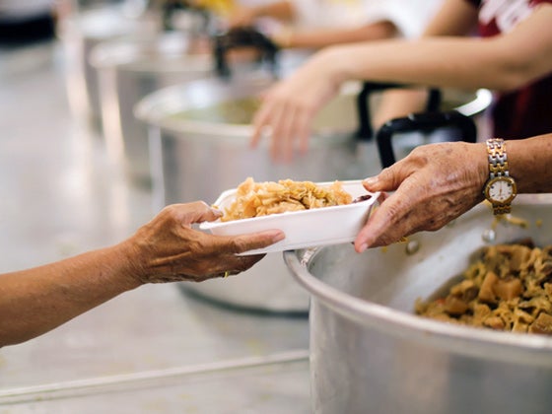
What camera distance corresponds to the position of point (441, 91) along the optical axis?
162 centimetres

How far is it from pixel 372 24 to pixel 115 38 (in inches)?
69.1

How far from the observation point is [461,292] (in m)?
1.12

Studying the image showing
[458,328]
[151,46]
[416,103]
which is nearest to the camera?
[458,328]

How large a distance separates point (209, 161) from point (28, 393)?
0.56 m

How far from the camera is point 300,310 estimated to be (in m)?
1.46

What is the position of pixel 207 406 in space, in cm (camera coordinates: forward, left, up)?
(116, 11, -33)

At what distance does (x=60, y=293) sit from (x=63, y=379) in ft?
1.18

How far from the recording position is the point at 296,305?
145cm

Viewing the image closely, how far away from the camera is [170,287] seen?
166 cm

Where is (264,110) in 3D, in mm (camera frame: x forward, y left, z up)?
(1369, 22, 186)

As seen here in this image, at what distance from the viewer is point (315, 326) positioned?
33.7 inches

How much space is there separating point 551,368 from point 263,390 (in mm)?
629

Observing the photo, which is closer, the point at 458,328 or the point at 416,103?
the point at 458,328

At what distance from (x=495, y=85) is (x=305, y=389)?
2.09 feet

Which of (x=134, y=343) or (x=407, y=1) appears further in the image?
(x=407, y=1)

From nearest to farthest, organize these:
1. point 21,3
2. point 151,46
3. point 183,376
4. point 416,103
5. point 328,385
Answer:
1. point 328,385
2. point 183,376
3. point 416,103
4. point 151,46
5. point 21,3

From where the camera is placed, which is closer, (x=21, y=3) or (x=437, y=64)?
(x=437, y=64)

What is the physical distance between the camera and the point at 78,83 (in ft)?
14.0

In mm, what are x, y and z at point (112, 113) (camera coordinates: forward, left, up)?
(2768, 640, 366)

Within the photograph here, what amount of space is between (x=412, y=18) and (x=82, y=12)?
183 inches

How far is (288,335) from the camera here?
1413mm

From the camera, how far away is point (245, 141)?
54.9 inches
